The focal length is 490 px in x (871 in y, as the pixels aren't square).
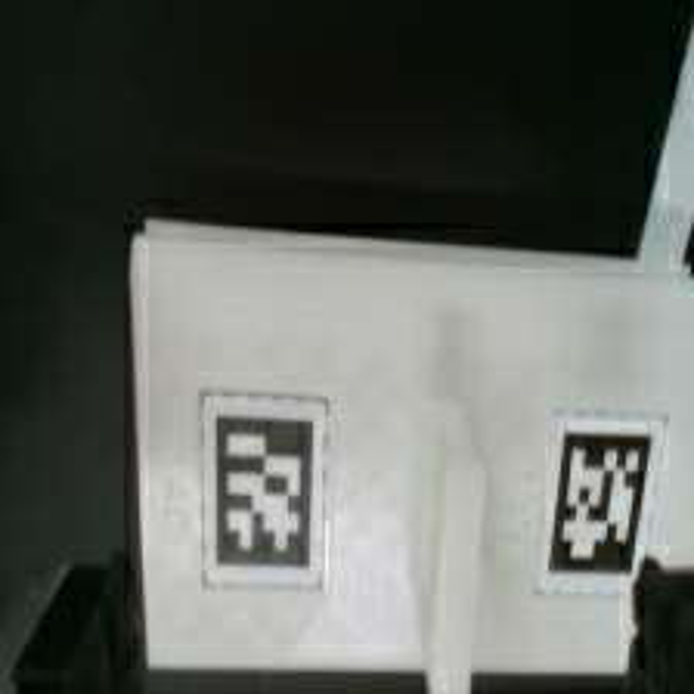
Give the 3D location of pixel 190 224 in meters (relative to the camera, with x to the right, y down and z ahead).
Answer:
(-0.034, -0.014, 0.103)

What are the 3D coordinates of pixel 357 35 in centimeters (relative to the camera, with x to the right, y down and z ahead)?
(0.1, -3.5, 10.1)

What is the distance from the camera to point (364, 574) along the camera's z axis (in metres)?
0.108

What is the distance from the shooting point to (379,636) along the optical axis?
0.111 meters

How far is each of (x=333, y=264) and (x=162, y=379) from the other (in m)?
0.036

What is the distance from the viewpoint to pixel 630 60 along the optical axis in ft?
0.345

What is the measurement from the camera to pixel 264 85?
3.97 inches

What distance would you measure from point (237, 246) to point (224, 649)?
51 mm

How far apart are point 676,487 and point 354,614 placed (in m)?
0.074

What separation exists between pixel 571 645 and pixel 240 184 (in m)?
0.097

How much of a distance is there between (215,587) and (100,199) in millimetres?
52

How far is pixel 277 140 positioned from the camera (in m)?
0.103

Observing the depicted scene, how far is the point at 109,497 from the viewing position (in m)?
0.114

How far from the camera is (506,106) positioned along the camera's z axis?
0.345 feet

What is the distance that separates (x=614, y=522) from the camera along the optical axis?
0.364 feet

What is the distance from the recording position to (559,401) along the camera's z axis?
0.105 meters

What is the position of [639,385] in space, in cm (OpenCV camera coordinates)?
(6.2, 0.5, 10.5)

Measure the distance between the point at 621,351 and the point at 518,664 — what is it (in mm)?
47
